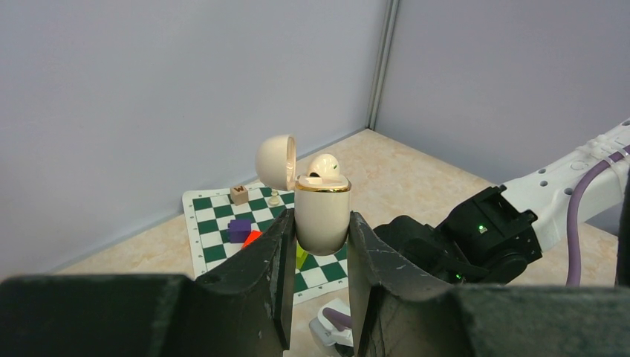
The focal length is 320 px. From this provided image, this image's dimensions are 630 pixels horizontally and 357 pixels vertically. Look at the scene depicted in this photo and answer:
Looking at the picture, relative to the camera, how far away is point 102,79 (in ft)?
1.580

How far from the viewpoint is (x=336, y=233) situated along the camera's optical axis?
4.82 inches

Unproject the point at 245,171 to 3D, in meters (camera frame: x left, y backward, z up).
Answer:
(0.184, -0.792, 0.017)

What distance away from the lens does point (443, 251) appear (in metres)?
0.318

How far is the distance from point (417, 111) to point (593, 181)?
74.5cm

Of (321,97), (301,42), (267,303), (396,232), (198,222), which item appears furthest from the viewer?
(321,97)

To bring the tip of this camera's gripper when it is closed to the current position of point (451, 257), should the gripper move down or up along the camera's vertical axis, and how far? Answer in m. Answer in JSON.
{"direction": "down", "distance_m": 0.059}

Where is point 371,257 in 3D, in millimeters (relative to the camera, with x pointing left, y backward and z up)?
(-15, -90, -22)

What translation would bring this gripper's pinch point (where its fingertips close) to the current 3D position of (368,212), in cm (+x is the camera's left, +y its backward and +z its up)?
(-10.9, -56.8, -5.6)

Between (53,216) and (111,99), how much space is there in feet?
0.697

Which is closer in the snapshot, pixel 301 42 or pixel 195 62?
pixel 195 62

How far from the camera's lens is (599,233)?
72.5cm

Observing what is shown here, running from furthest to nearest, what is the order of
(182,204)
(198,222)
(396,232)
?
(182,204) > (198,222) > (396,232)

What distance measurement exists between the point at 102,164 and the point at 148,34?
0.746 feet

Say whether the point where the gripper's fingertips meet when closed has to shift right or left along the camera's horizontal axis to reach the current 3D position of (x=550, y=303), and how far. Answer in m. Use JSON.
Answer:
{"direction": "right", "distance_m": 0.023}

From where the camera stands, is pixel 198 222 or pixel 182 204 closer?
pixel 198 222

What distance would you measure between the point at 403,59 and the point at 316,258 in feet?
2.267

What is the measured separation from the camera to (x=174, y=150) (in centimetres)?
62.4

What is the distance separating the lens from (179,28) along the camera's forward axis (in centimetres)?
53.2

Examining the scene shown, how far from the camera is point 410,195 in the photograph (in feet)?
2.561

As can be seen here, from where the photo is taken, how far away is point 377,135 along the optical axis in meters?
1.043

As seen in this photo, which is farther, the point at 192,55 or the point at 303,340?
the point at 192,55

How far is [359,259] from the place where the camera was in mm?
96

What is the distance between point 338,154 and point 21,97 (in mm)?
672

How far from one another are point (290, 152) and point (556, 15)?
2.810ft

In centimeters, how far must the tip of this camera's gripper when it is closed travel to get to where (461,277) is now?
23.5

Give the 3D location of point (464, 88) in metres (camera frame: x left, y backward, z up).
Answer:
(-0.401, -0.886, 0.248)
